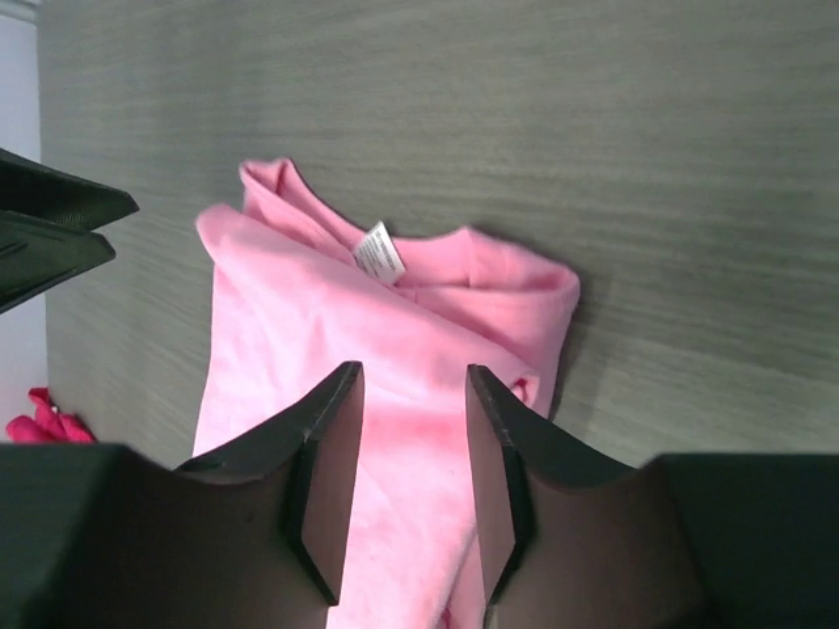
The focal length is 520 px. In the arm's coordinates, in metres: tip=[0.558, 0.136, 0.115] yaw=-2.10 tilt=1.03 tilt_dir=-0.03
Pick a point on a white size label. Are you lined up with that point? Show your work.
White size label: at (376, 258)
Going straight down, the gripper lands at: (517, 358)
Offset right in the picture ≈ -0.092 m
Offset up in the picture ≈ 0.044 m
Picture right, in the arm's axes = (cos(yaw), sin(yaw)) = (cos(-2.10), sin(-2.10)) = (-0.505, -0.863)
Picture up, in the arm's axes = (-sin(yaw), cos(yaw)) = (0.863, -0.505)
Move = offset right × picture right + offset up × picture up = -0.092 × (-0.505, -0.863) + 0.044 × (0.863, -0.505) = (0.084, 0.057) m
Goal = tip + move = (0.558, 0.136) + (0.084, 0.057) = (0.642, 0.193) m
Length of the move = √(0.084² + 0.057²) = 0.102 m
Lined up (within 0.02 m)? 0.102 ≥ 0.02, so no
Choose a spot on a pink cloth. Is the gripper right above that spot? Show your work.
Pink cloth: at (298, 311)
Going straight down, the gripper lands at: (517, 358)
Offset right in the picture ≈ -0.117 m
Offset up in the picture ≈ 0.016 m
Picture right, in the arm's axes = (cos(yaw), sin(yaw)) = (cos(-2.10), sin(-2.10)) = (-0.505, -0.863)
Picture up, in the arm's axes = (-sin(yaw), cos(yaw)) = (0.863, -0.505)
Move = offset right × picture right + offset up × picture up = -0.117 × (-0.505, -0.863) + 0.016 × (0.863, -0.505) = (0.073, 0.093) m
Goal = tip + move = (0.558, 0.136) + (0.073, 0.093) = (0.631, 0.229) m
Length of the move = √(0.073² + 0.093²) = 0.118 m
Lined up (within 0.02 m)? 0.118 ≥ 0.02, so no
